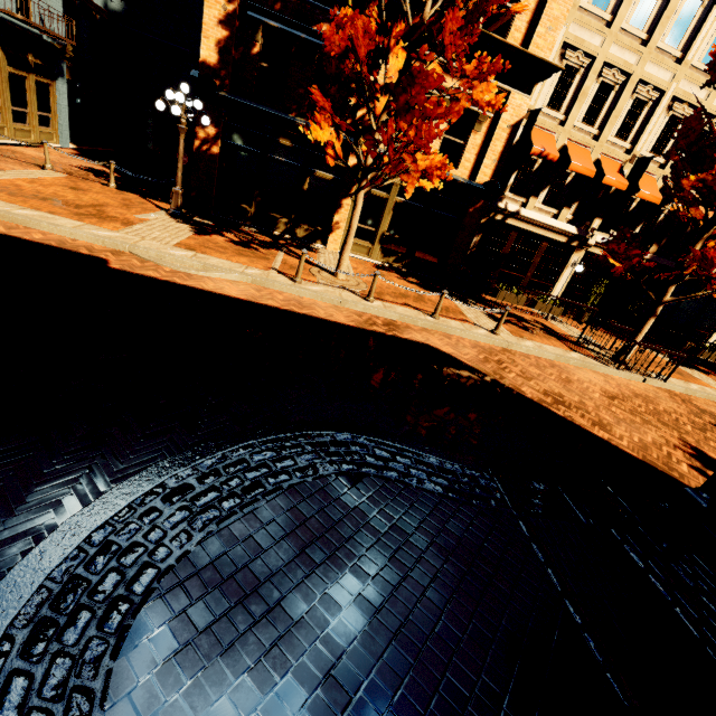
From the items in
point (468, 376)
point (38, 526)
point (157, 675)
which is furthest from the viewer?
point (468, 376)

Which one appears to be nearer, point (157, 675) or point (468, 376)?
point (157, 675)

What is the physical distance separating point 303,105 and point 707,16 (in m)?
14.5

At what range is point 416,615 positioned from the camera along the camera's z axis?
282cm

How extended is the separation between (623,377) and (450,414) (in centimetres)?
860

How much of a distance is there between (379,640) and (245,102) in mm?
14465

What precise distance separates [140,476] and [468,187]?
47.3ft

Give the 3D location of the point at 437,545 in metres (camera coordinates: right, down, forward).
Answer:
(0.78, 1.82, 3.48)

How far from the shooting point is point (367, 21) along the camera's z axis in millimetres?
7301

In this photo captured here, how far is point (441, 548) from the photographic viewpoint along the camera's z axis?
3.45 meters

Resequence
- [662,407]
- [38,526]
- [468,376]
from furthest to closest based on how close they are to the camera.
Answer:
[662,407] → [468,376] → [38,526]

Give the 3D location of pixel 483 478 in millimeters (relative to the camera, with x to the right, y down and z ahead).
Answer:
(1600, 1529, 4551)

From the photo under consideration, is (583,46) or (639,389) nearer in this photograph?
(639,389)

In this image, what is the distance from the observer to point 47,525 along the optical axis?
272cm

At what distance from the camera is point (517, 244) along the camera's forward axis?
15797mm

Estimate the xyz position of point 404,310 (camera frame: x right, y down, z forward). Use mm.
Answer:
(1308, -1340, 10086)

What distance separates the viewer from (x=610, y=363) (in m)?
11.8

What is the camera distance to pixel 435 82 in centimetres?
728

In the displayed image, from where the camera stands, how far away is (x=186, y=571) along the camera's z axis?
271cm

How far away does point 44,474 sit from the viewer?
3.05 m

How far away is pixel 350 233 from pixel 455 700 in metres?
9.89

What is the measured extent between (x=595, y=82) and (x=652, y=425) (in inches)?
507

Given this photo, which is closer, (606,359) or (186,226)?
(186,226)
